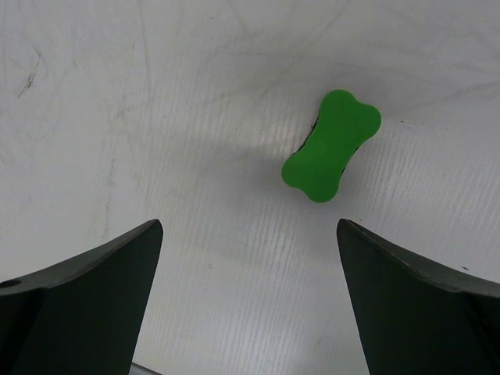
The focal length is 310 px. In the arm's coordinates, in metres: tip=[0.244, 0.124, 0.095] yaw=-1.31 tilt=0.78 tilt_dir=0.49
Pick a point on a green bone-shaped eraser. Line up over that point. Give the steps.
Green bone-shaped eraser: at (331, 145)
Going straight down, the gripper lands at: (275, 199)
Offset right in the image ≈ 0.041 m
Offset up in the image ≈ 0.040 m
Image right, in the arm's axes = (cos(yaw), sin(yaw)) = (cos(-1.31), sin(-1.31)) = (0.258, -0.966)
Image up, in the arm's axes = (-sin(yaw), cos(yaw)) = (0.966, 0.258)
Move = offset right * image right + offset up * image up = 0.041 * (0.258, -0.966) + 0.040 * (0.966, 0.258) = (0.049, -0.029) m
New position = tip + move = (0.244, 0.124) + (0.049, -0.029) = (0.293, 0.095) m
Distance to move = sqrt(0.049^2 + (-0.029)^2) = 0.057 m
Lined up before moving (within 0.02 m)? 0.057 >= 0.02, so no
